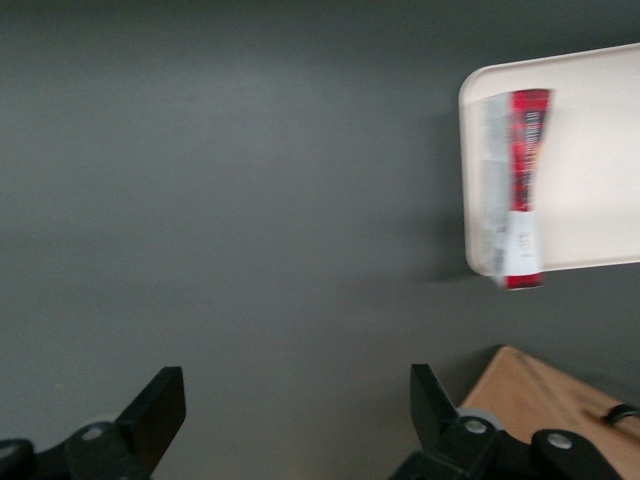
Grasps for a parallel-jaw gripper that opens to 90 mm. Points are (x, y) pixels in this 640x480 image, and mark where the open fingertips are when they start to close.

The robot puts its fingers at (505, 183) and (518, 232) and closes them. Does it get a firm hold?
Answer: No

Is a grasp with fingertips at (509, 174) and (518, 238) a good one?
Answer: No

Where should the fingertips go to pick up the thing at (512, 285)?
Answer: [[482, 190], [543, 185]]

